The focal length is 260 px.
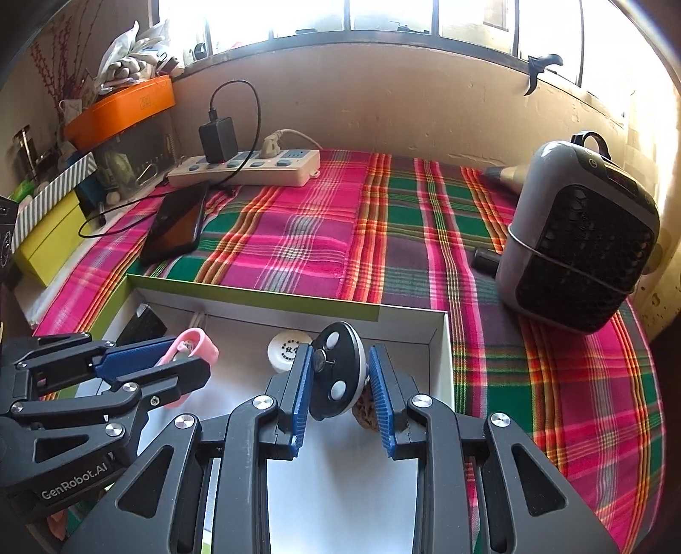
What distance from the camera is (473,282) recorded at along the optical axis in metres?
0.194

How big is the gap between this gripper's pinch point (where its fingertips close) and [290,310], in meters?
0.045

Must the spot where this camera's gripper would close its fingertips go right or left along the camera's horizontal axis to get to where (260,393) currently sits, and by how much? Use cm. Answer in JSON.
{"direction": "left", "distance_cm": 4.8}

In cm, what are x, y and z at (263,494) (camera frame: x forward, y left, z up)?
(5.0, 1.9, -5.4)

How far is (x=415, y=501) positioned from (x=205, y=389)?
0.454ft

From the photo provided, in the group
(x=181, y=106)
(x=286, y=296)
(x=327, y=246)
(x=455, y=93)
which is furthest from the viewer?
(x=181, y=106)

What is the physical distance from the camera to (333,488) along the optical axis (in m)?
0.104

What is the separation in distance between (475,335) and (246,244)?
21.0 centimetres

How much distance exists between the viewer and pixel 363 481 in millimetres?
106

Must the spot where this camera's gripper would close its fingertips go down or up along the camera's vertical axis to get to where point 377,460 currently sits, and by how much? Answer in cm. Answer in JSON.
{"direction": "down", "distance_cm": 5.5}

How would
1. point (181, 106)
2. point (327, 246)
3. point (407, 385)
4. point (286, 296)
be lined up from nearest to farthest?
point (407, 385) → point (286, 296) → point (327, 246) → point (181, 106)

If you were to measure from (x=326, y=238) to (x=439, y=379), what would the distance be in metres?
0.154

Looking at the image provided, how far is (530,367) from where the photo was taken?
14.1cm

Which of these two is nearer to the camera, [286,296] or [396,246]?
[286,296]

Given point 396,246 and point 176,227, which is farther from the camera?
point 176,227

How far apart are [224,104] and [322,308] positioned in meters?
0.486

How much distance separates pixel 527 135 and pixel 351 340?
1.526ft

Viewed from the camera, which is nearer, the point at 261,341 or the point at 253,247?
the point at 261,341

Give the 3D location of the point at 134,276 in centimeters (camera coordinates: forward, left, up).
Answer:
(16.5, 16.6, 0.7)

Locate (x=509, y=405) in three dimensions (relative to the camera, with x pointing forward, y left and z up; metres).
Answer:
(0.126, -0.107, -0.075)

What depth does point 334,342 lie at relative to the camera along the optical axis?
0.387ft

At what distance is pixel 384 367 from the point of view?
9.9 centimetres

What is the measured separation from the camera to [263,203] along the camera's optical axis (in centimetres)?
28.3

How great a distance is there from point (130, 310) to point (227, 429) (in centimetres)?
18.2

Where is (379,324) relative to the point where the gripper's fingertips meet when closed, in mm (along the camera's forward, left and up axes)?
(20, -22, 14)

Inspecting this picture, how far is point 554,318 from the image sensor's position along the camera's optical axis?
143mm

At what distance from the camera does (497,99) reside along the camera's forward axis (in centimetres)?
28.4
